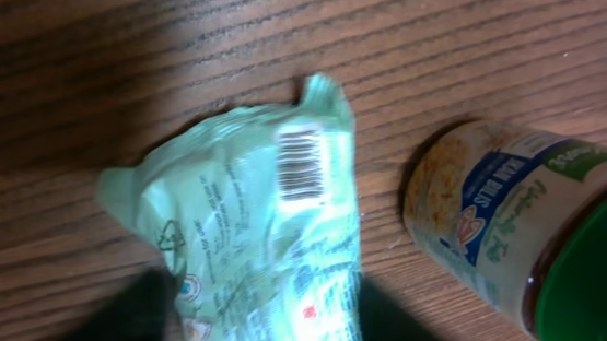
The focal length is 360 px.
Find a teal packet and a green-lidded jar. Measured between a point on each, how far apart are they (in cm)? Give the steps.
Teal packet: pixel (238, 197), depth ≈ 9.4 cm
Green-lidded jar: pixel (505, 198), depth ≈ 11.4 cm
Difference across the image ≈ 8.5 cm
Depth difference = 11.4 - 9.4 = 2.0 cm
Total distance = sqrt(difference across the image^2 + depth difference^2) = sqrt(8.5^2 + 2.0^2) = 8.7 cm
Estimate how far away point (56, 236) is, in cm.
11.9
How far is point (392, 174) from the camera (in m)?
0.15
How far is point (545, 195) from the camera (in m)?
0.10
